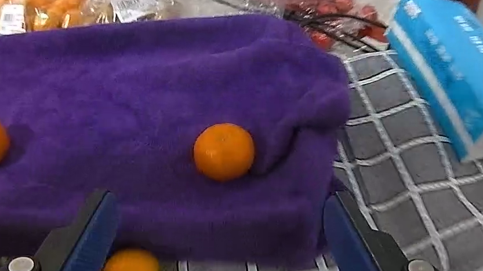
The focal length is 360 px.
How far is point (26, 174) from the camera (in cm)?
24.8
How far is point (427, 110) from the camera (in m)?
0.27
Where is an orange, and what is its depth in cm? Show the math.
Location: (225, 150)
Edge pixels: (193, 152), (254, 152)
Span in the image = 254 − 193 = 61 px
Physical span ≈ 4.1 cm
Depth = focal length × physical span / span in the image = 360 × 4.1 / 61 = 24.2 cm
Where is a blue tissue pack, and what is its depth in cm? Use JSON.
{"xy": [482, 103], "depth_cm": 21.2}
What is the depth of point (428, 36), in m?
0.27
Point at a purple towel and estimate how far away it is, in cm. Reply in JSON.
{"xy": [109, 108], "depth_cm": 29.6}
